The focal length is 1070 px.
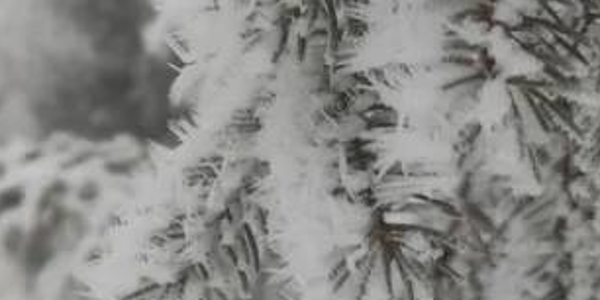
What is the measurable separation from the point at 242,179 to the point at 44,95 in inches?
323

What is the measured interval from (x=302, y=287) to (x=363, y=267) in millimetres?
93

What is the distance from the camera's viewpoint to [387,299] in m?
0.45

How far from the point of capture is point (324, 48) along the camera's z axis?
0.44 m

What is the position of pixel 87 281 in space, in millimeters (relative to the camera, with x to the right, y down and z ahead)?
(-103, 64, 518)

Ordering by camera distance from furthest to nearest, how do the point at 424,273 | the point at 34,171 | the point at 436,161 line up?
the point at 34,171 → the point at 424,273 → the point at 436,161

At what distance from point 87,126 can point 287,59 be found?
299 inches

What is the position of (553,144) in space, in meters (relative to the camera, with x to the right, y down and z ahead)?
(0.17, 0.00, 0.75)

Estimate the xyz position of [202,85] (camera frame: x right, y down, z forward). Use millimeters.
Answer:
(-42, -28, 469)

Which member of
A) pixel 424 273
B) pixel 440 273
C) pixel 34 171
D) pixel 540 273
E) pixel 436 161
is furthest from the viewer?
pixel 34 171

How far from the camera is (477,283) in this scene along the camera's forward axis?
34.6 inches

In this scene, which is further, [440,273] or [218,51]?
[440,273]

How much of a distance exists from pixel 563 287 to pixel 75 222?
15.2ft

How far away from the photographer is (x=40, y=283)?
5339 mm

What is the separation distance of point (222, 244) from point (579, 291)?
1.16ft

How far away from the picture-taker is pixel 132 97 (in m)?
7.73

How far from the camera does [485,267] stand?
0.88 m

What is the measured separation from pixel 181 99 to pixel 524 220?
1.35 ft

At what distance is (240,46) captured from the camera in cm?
44

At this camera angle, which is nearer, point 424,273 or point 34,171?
point 424,273

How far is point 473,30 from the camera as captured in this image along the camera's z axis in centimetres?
39

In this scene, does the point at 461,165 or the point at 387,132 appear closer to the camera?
the point at 387,132

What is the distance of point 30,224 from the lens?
499 centimetres
